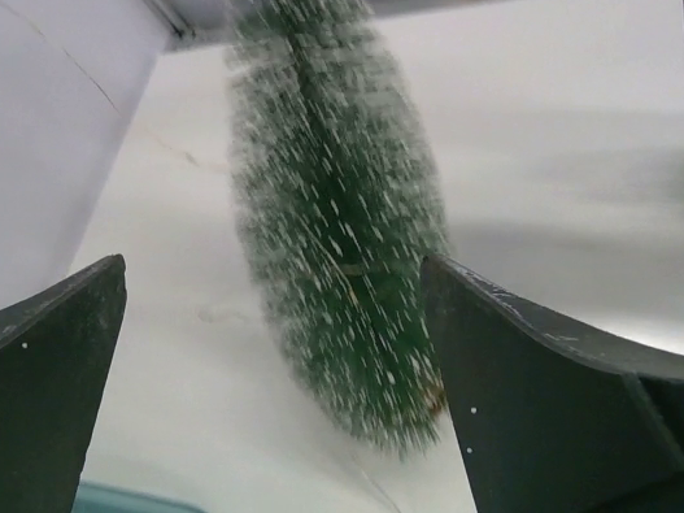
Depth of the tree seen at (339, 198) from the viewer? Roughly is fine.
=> 23 cm
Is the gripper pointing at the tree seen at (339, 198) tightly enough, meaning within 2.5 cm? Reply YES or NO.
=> NO
